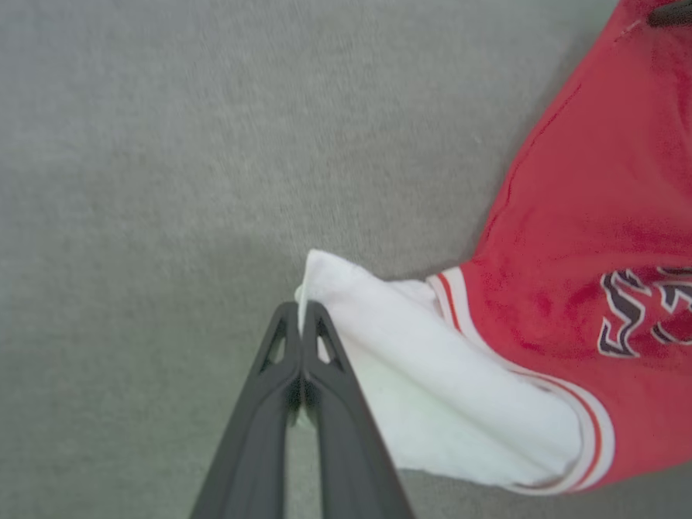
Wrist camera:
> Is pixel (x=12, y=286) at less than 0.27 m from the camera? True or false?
True
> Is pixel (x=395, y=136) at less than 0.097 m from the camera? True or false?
False
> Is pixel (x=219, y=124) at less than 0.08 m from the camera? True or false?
False
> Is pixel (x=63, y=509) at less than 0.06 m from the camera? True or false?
False
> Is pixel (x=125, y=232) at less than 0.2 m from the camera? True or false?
True
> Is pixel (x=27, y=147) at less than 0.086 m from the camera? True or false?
False
